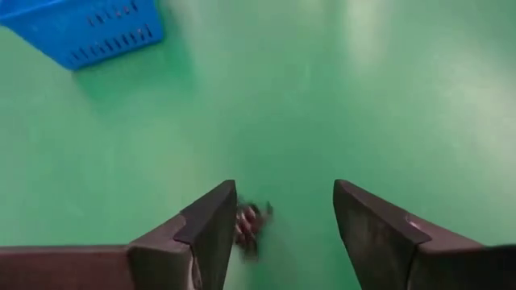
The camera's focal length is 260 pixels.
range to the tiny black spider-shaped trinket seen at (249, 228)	13 centimetres
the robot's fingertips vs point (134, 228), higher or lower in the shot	higher
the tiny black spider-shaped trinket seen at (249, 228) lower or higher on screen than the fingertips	lower
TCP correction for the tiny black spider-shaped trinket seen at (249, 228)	left by 2 centimetres / down by 3 centimetres
